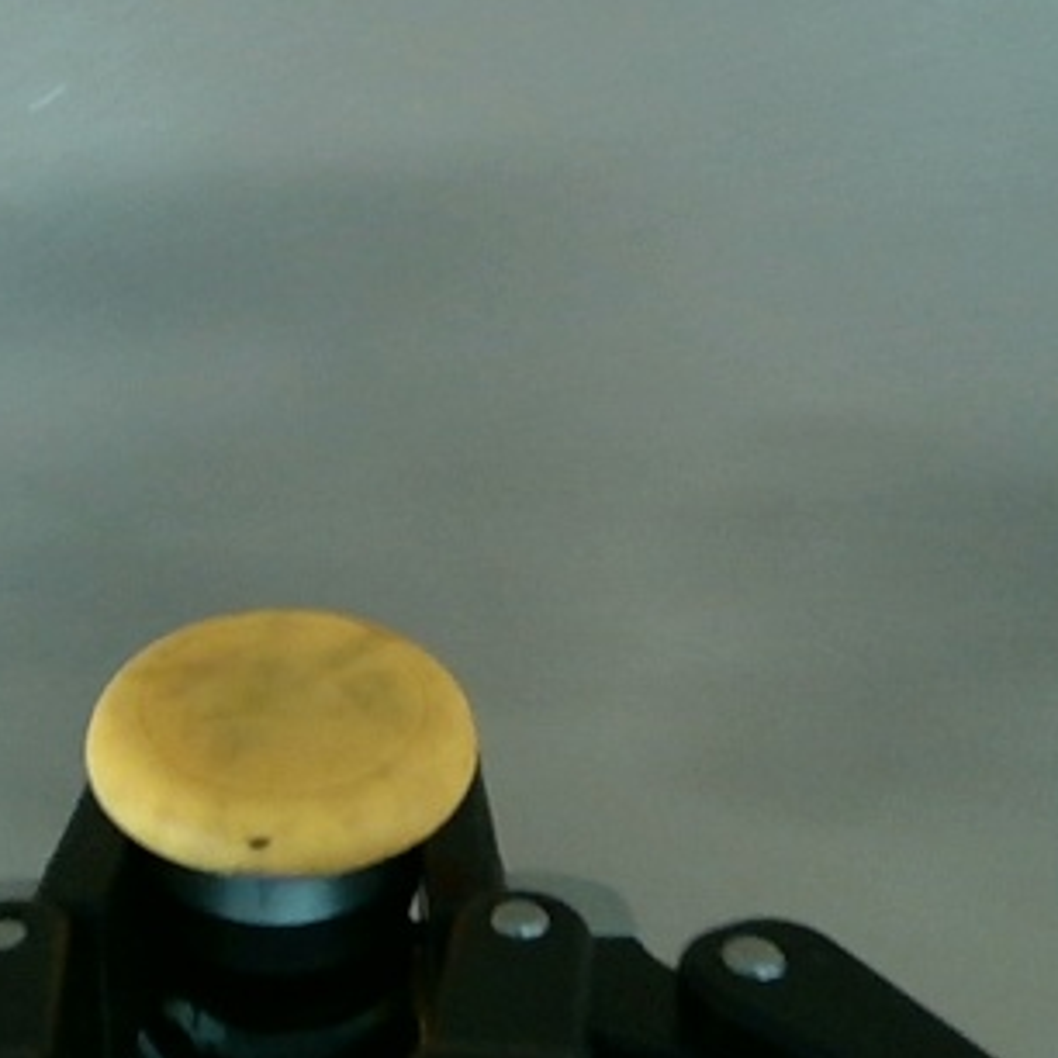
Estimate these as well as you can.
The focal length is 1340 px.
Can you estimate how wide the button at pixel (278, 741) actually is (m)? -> 0.040 m or so.
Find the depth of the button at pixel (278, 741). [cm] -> That's 13.3 cm.
